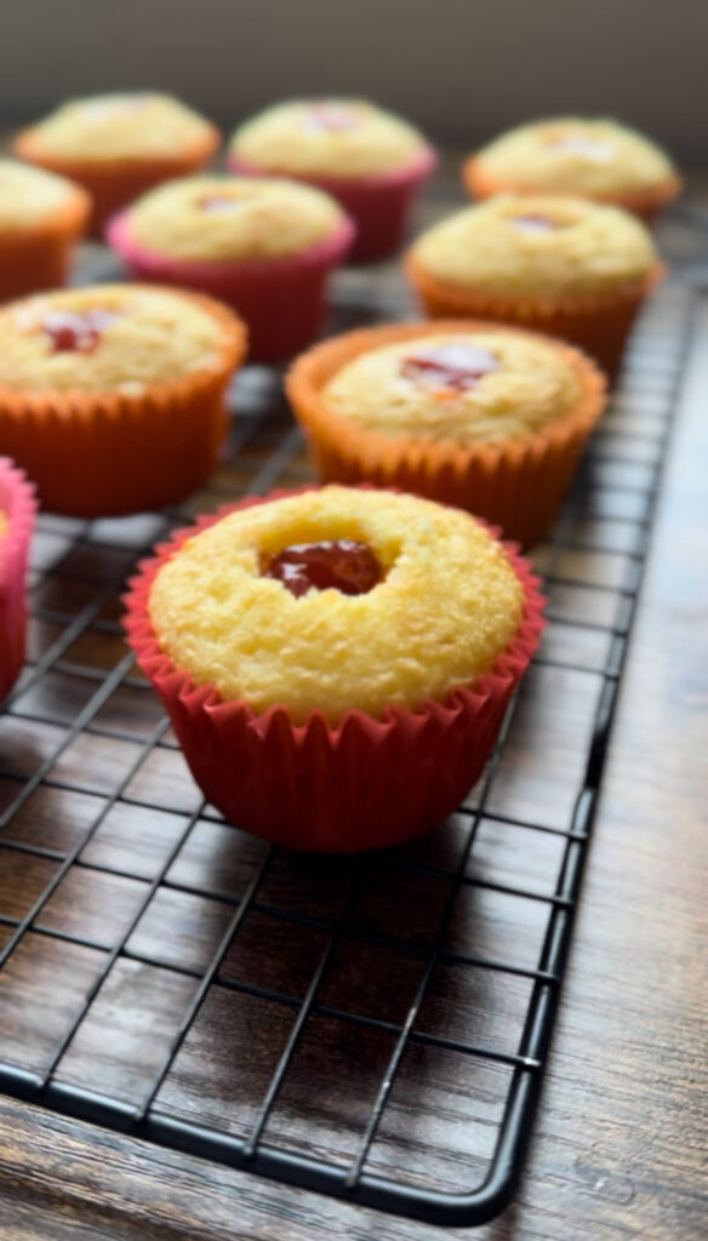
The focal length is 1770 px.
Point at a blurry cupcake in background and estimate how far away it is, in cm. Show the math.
Position in the image: (451, 415)
Edge pixels: (287, 390), (586, 436)
Size in pixels = √((586 - 287)² + (436 - 390)²) = 303 px
Real size ≈ 6.5 cm
Distance = focal length × real size / size in pixels = 1770 × 6.5 / 303 = 38.0 cm
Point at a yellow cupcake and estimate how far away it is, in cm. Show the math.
Position in the image: (336, 624)
Edge pixels: (149, 613), (521, 599)
Size in pixels = √((521 - 149)² + (613 - 599)²) = 372 px
Real size ≈ 6.4 cm
Distance = focal length × real size / size in pixels = 1770 × 6.4 / 372 = 30.5 cm
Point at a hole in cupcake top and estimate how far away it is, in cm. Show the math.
Position in the image: (325, 567)
Edge pixels: (261, 566), (382, 568)
Size in pixels = √((382 - 261)² + (568 - 566)²) = 121 px
Real size ≈ 2.1 cm
Distance = focal length × real size / size in pixels = 1770 × 2.1 / 121 = 30.7 cm
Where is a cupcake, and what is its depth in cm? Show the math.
Position in the image: (336, 658)
Edge pixels: (142, 662), (534, 651)
Size in pixels = √((534 - 142)² + (662 - 651)²) = 392 px
Real size ≈ 6.6 cm
Distance = focal length × real size / size in pixels = 1770 × 6.6 / 392 = 29.8 cm
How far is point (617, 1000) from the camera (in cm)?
29.0
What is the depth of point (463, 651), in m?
0.299
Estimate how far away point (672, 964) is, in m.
0.296
